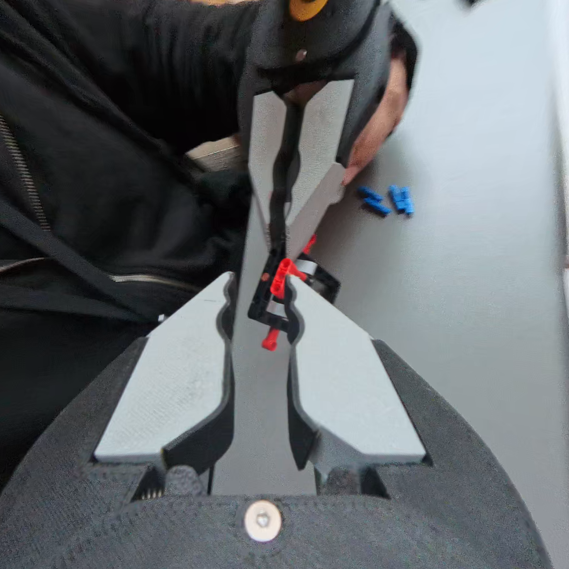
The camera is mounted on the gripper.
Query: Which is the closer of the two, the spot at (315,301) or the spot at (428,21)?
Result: spot at (315,301)
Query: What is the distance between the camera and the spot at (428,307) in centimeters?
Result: 23.6
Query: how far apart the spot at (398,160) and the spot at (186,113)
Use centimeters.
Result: 23.4
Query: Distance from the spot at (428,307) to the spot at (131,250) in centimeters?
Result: 26.5
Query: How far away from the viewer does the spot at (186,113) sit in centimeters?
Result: 35.3
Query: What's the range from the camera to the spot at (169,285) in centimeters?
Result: 29.7
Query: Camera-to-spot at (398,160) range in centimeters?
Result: 27.7
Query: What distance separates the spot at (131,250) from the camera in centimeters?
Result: 29.6
